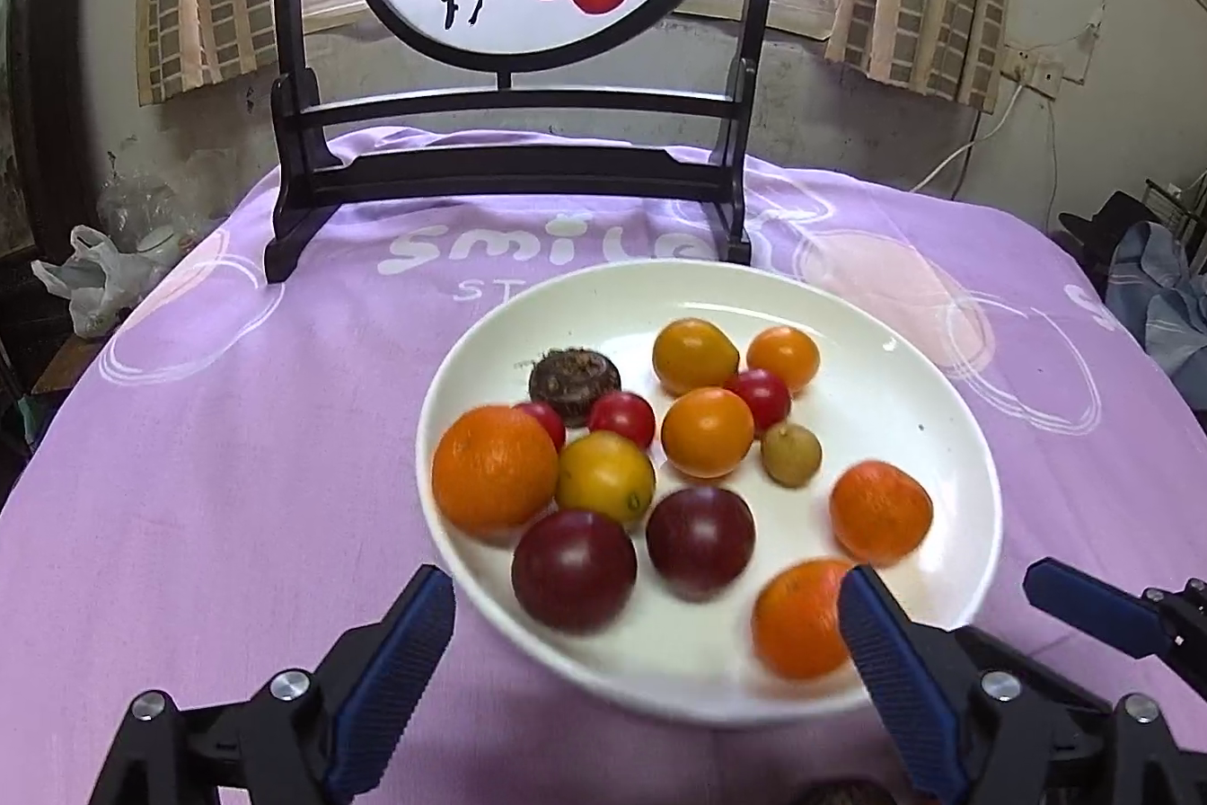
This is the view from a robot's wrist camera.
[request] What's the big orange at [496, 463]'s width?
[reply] roughly 1.8 inches
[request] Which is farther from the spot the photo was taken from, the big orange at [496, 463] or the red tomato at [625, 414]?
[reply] the red tomato
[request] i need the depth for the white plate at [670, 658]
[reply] roughly 7.0 inches
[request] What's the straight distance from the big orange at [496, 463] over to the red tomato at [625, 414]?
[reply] roughly 2.6 inches
